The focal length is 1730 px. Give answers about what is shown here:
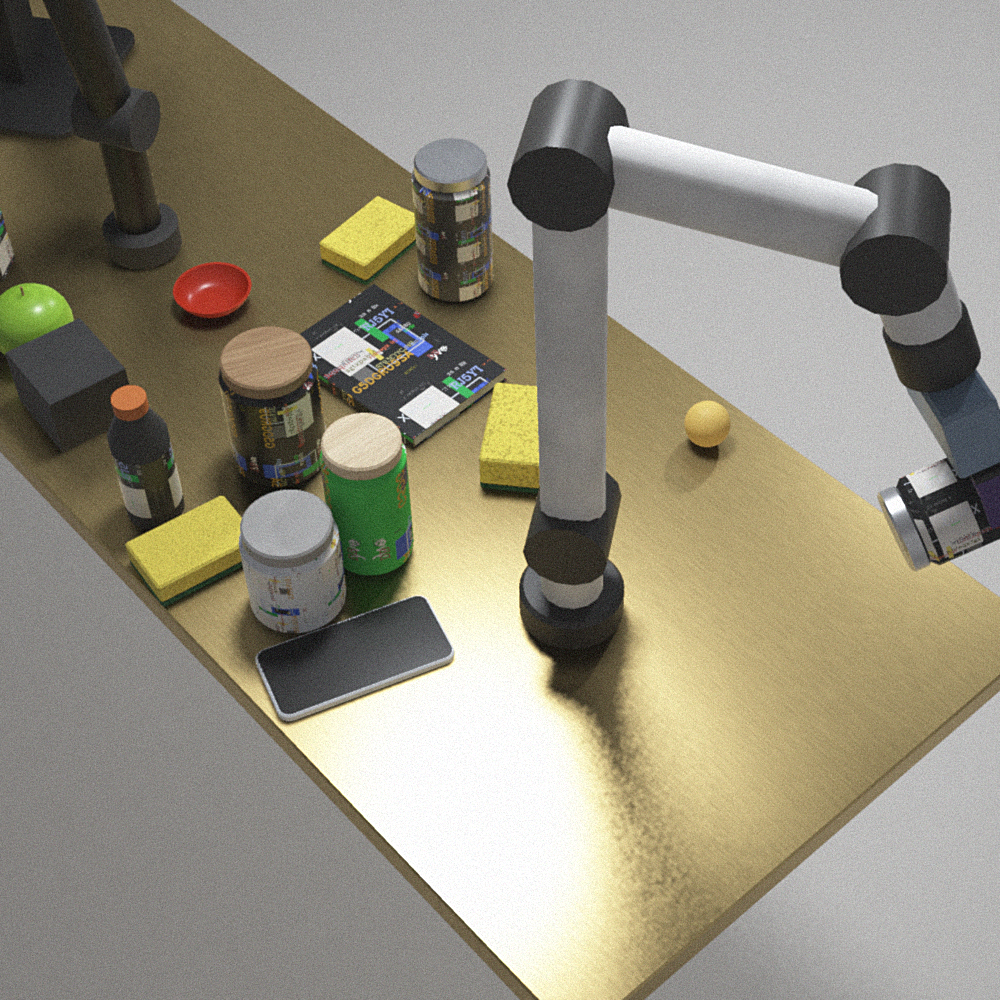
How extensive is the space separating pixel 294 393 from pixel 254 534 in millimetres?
155

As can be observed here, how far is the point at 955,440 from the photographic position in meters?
1.179

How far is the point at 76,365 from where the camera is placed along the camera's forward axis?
161.6 cm

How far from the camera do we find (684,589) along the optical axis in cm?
150.5

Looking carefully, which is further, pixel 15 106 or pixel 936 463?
pixel 15 106

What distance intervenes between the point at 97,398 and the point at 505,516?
0.398 m

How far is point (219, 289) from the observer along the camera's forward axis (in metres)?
1.775

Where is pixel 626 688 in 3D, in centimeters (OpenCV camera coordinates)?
(10.5, 15.6, 143.6)

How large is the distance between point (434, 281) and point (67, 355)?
0.369 meters

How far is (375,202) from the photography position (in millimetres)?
1826

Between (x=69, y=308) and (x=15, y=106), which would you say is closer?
(x=69, y=308)

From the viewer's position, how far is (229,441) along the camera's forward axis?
1635 mm

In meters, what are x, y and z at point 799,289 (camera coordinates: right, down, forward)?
(0.545, -0.383, 3.154)

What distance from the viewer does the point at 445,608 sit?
4.908ft

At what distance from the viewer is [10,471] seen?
2886mm

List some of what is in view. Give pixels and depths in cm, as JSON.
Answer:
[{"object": "box", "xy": [67, 383], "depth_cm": 160.0}, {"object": "sponge", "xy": [370, 241], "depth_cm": 178.3}]

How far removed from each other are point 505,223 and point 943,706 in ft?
6.670
